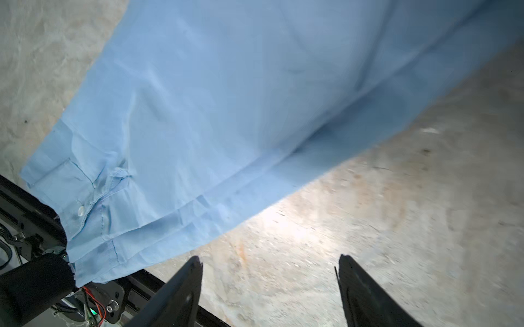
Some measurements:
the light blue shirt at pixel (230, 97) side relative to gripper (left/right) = left
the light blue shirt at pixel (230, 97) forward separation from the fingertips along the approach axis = 10.8 cm
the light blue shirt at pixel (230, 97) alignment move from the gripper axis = left by 3.2 cm, up by 6.2 cm
